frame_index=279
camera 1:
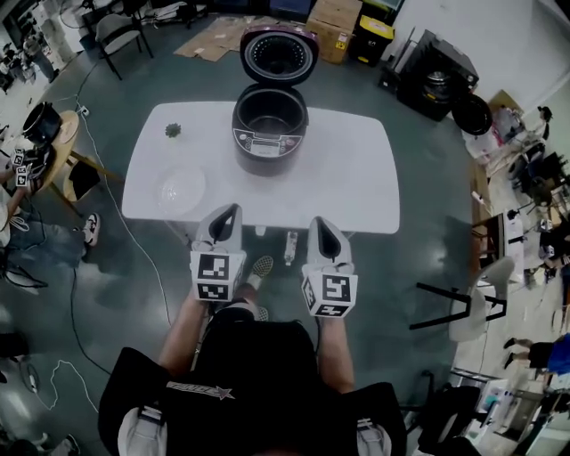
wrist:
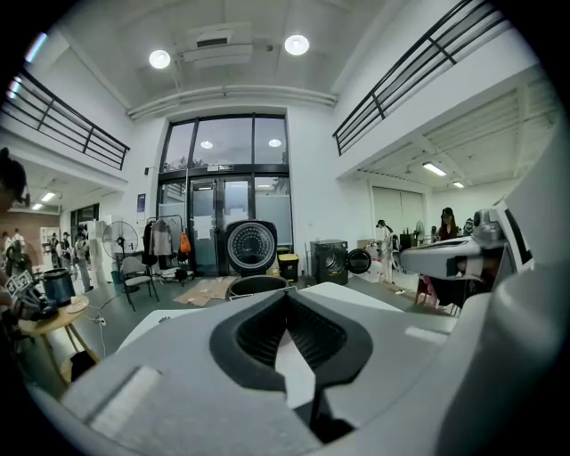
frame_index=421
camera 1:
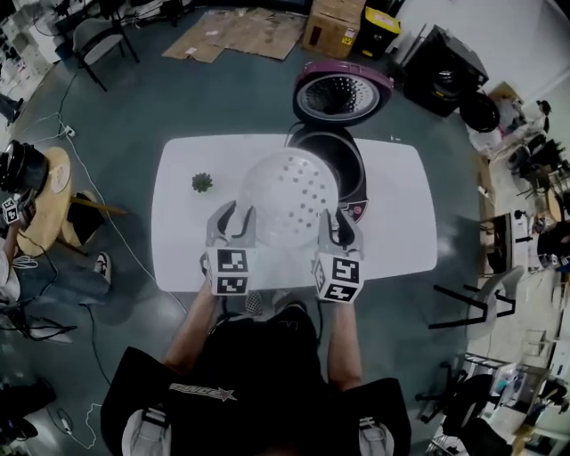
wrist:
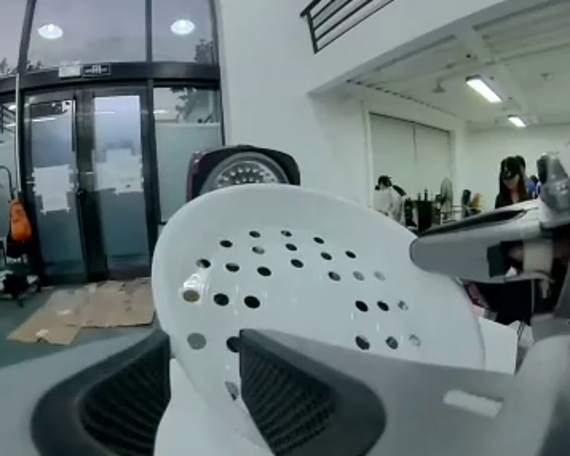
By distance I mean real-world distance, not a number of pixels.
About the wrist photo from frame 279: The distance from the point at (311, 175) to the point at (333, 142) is 1.27 metres.
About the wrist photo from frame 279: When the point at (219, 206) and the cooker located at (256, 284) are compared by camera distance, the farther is the point at (219, 206).
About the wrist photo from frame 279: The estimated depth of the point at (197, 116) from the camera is 2.83 metres.
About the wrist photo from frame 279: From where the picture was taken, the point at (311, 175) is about 3.12 metres away.
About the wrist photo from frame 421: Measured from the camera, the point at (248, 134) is 2.81 metres away.
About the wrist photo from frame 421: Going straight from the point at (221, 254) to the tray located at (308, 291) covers 0.06 metres.
